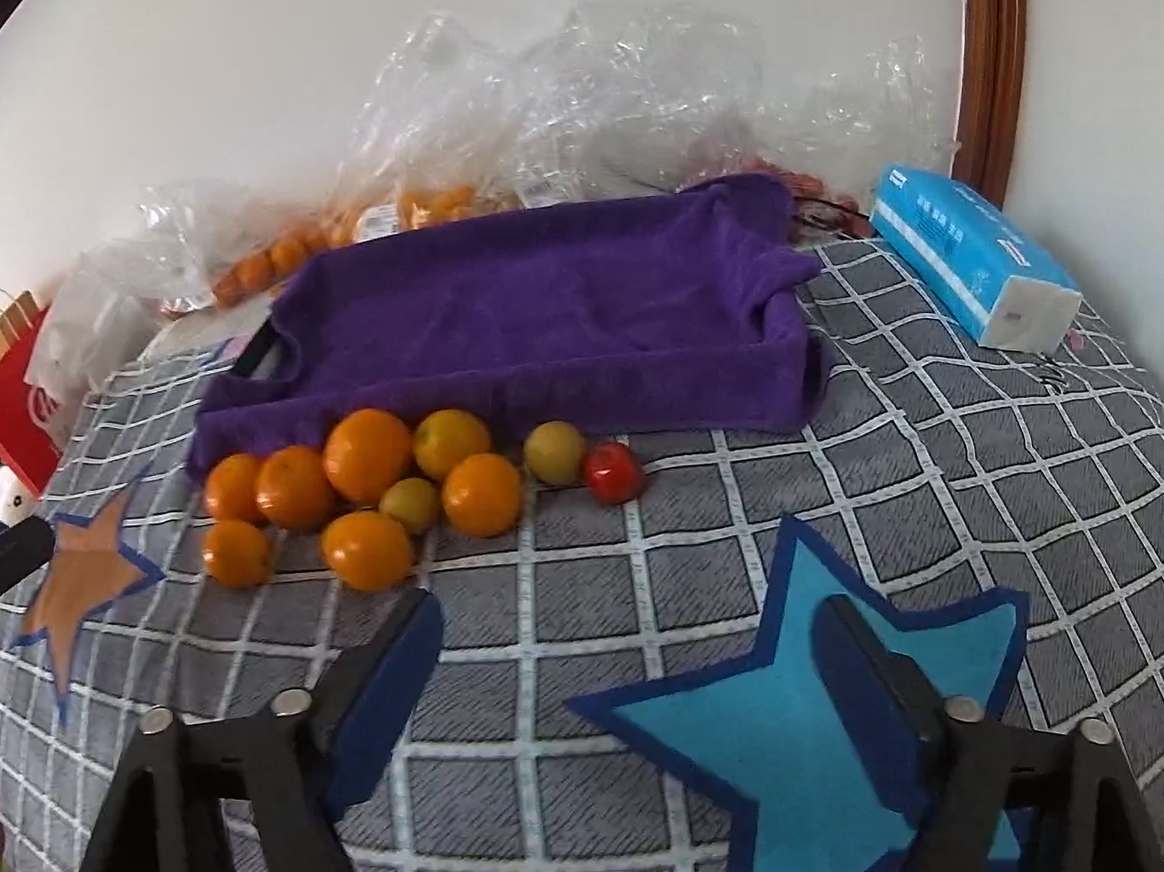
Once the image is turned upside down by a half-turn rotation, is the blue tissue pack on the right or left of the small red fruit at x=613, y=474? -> left
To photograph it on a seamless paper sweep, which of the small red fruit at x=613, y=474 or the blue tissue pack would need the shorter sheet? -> the small red fruit
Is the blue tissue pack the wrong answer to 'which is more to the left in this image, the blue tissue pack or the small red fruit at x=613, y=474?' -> yes
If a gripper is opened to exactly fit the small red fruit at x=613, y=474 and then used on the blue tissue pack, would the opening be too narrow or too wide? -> too narrow
